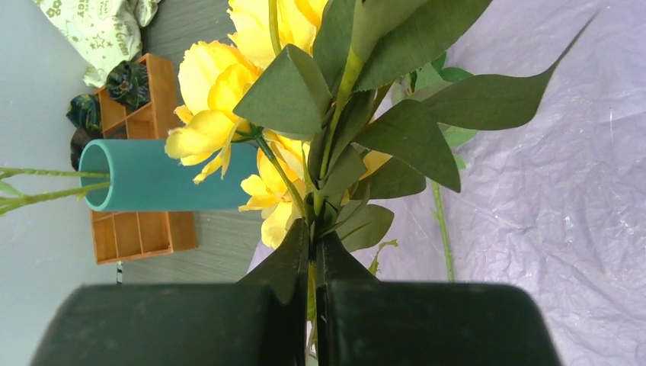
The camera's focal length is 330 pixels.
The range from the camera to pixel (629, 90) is 27.4 cm.
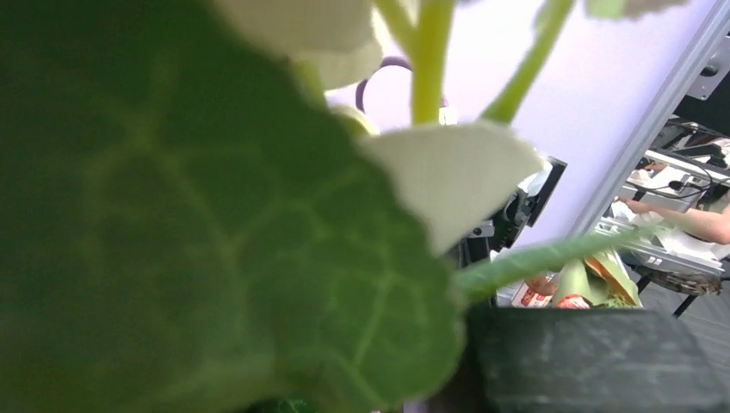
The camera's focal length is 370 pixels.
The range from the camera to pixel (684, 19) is 61.8 cm.
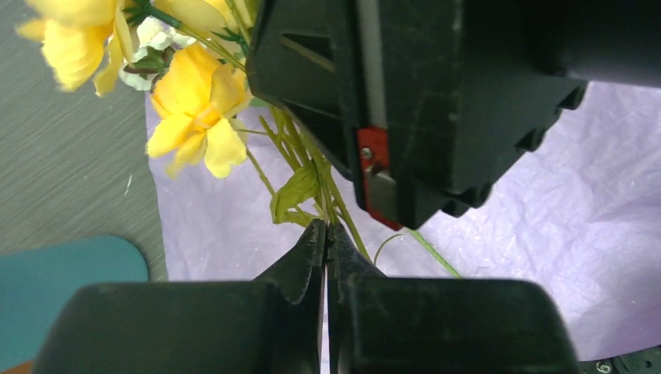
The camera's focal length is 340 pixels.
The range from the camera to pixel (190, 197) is 37.9 cm.
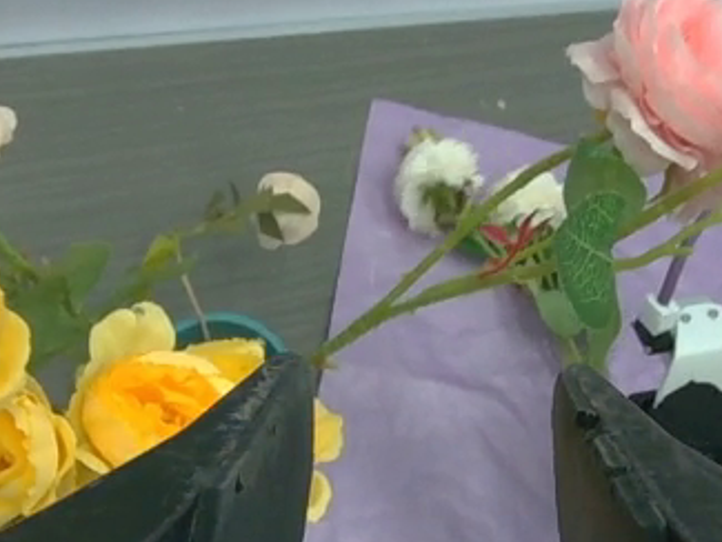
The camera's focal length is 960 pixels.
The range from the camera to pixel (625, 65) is 28.2 cm.
